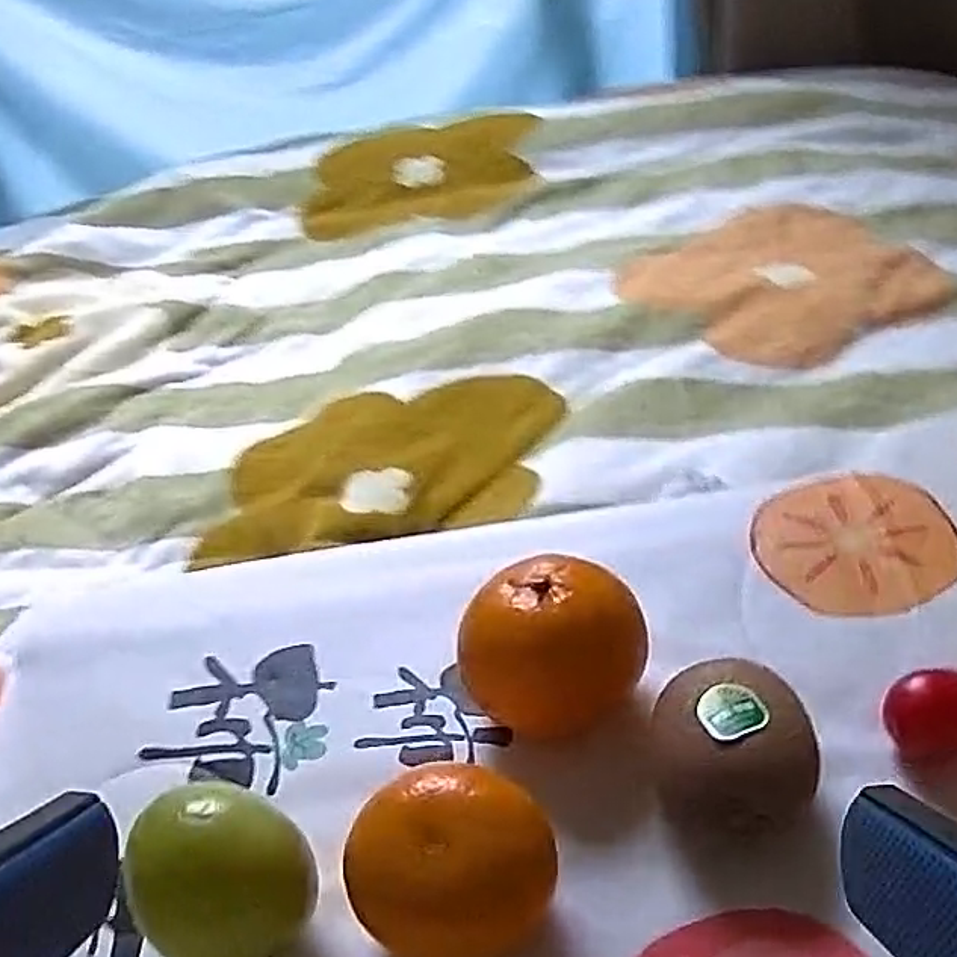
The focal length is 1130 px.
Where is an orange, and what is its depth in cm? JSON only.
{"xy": [448, 865], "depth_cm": 28.6}
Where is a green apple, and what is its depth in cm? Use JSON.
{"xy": [222, 879], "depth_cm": 29.2}
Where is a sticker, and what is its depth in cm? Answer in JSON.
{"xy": [732, 717], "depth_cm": 31.3}
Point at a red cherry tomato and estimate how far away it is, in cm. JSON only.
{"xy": [939, 714], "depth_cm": 32.2}
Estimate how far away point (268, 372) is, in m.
0.968
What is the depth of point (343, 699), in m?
0.394
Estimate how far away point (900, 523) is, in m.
0.418
